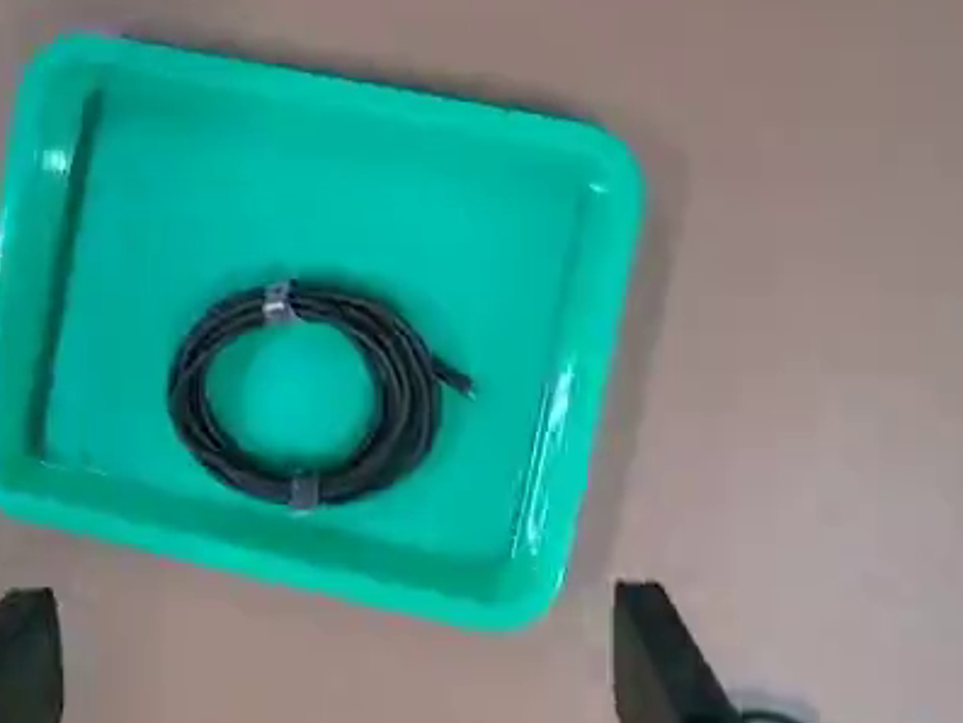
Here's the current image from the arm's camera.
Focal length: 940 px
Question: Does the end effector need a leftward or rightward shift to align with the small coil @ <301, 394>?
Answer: Confirmed: left.

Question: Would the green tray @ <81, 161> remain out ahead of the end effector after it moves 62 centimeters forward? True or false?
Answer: false

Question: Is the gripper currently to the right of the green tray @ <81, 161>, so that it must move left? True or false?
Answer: true

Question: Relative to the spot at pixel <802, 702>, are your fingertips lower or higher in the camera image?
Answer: In the camera image, the fingertips appear higher than the spot at pixel <802, 702>.

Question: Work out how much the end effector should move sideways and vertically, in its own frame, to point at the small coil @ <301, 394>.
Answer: The alignment correction needed for the small coil @ <301, 394> in the gripper's frame is 4.5 centimeters left and 6.1 centimeters down.

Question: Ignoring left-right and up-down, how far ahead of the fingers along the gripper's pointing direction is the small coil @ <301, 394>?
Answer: Something like 36.0 centimeters.

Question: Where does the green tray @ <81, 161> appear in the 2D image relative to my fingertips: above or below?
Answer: The green tray @ <81, 161> appears above the fingertips in the 2D image.

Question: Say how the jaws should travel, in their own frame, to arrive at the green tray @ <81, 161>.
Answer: Shift 17.0 centimeters left, 6.7 centimeters up and 38.2 centimeters forward.

